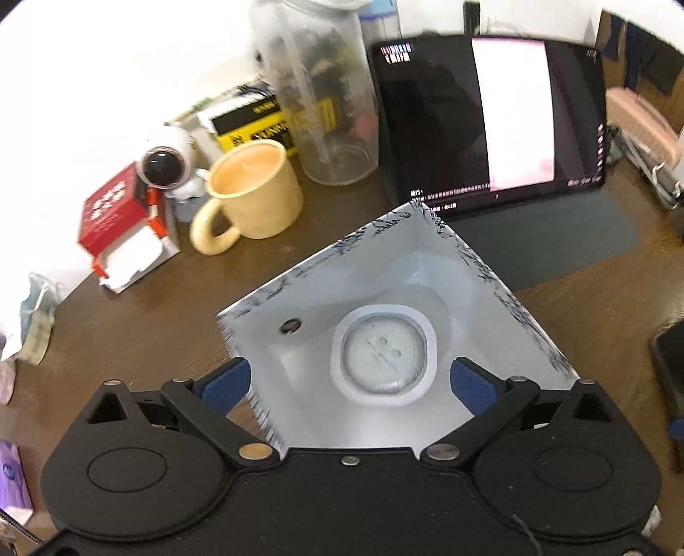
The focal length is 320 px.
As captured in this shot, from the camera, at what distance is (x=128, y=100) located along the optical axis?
28.3 cm

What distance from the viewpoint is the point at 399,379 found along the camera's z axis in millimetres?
222

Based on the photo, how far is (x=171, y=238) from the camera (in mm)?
355

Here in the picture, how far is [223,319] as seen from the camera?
18.6cm

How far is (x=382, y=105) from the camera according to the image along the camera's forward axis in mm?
249

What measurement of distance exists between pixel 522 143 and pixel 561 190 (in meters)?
0.086

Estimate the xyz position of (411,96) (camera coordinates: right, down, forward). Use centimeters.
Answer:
(5.4, -16.3, 24.5)

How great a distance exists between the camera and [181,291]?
13.20 inches

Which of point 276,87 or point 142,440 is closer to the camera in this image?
point 142,440

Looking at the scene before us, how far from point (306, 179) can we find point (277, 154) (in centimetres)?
7.1

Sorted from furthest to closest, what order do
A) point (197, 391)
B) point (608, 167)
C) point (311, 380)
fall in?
1. point (608, 167)
2. point (311, 380)
3. point (197, 391)

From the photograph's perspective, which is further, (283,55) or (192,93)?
(192,93)

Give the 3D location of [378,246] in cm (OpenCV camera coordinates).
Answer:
(2.0, -2.4, 22.4)

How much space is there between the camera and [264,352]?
23.1 cm

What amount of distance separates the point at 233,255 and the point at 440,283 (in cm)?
22.9

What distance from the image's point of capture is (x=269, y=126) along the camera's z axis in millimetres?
356

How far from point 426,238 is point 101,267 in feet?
1.238

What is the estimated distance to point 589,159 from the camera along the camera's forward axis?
0.284 m

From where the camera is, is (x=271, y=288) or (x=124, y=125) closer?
(x=271, y=288)

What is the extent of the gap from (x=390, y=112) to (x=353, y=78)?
58 millimetres

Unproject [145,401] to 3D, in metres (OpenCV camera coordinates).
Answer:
(-0.062, 0.036, 0.077)

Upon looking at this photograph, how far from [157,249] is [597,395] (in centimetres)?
40.9

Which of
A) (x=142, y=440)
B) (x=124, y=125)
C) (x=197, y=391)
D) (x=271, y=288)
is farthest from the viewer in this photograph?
(x=124, y=125)
